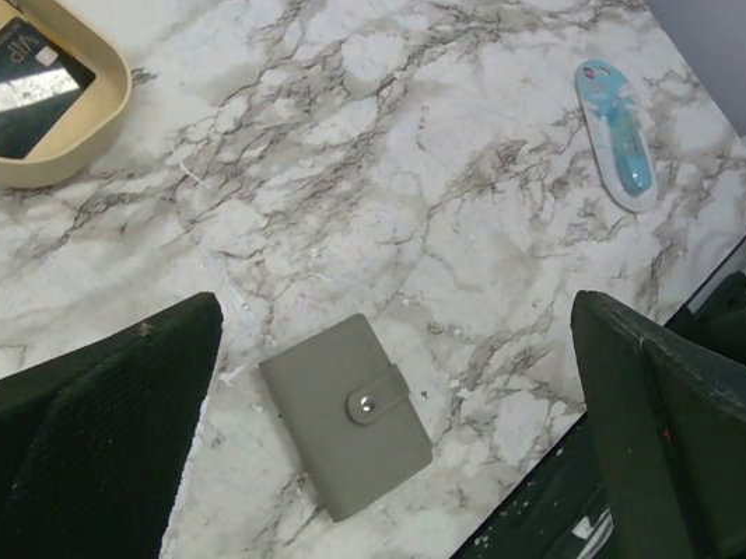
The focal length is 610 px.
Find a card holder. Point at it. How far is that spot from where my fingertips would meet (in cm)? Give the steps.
Where the fingertips would meet: at (395, 306), depth ≈ 14.9 cm
Card holder: at (335, 383), depth ≈ 37.8 cm
Forward = object depth - fingertip depth = 37.8 - 14.9 = 22.9 cm
Right of the fingertips ≈ -4.9 cm
Down from the fingertips ≈ 7.7 cm
Distance = √(forward² + right² + down²) = √(22.9² + (-4.9)² + 7.7²) = 24.7 cm
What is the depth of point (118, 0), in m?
0.42
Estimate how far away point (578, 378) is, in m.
0.48
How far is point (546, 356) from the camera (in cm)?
47.5
